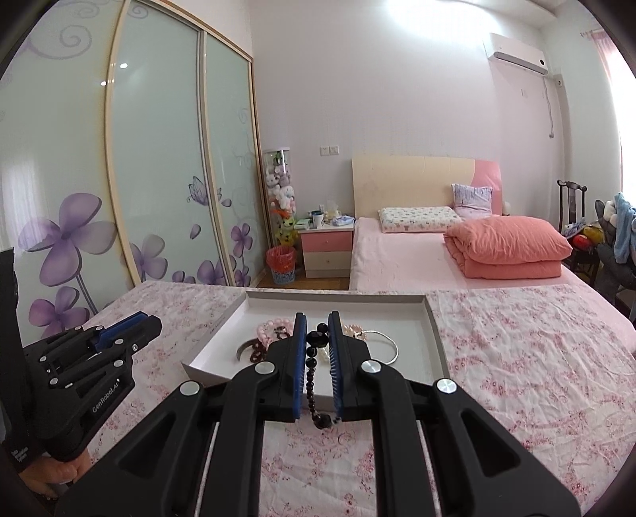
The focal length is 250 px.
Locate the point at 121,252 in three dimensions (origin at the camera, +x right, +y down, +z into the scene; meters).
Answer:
(-0.856, -0.027, 0.818)

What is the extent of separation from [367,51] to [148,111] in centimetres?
198.7

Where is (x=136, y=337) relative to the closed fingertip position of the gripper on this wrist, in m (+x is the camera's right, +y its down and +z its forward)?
(-0.134, 0.021, 0.007)

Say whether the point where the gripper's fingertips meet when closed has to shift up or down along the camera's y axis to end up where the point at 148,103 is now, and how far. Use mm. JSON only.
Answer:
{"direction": "up", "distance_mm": 866}

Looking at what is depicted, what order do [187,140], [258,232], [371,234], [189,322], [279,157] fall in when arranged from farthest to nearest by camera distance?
[258,232], [279,157], [371,234], [187,140], [189,322]

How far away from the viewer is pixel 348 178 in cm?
220.8

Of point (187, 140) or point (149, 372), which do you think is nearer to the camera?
point (149, 372)

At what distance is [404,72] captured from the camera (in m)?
1.712

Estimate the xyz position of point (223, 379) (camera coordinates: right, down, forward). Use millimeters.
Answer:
(-112, 144, 250)

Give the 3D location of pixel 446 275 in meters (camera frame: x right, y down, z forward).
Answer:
(0.651, 0.088, 1.121)

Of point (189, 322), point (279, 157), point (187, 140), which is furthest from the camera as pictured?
point (279, 157)

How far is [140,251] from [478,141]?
9.168 ft

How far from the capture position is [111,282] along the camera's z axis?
758 mm

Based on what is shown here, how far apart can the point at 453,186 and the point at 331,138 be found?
120.5cm

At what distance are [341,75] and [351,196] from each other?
1.217 m

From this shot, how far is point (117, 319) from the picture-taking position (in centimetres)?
42.1

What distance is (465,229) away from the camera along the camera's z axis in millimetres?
1148

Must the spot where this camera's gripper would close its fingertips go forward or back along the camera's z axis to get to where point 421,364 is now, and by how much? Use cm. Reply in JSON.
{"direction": "forward", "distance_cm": 15.3}

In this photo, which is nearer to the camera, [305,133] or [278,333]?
[278,333]

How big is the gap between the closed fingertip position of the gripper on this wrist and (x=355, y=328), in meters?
0.255

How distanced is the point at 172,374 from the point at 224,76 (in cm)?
213.4

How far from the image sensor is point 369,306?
403mm

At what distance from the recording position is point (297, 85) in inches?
76.39

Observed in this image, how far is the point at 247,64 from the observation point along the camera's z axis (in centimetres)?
182.5

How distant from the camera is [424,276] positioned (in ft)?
3.761

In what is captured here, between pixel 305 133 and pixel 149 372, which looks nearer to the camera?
pixel 149 372

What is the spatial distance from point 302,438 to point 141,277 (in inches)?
45.01
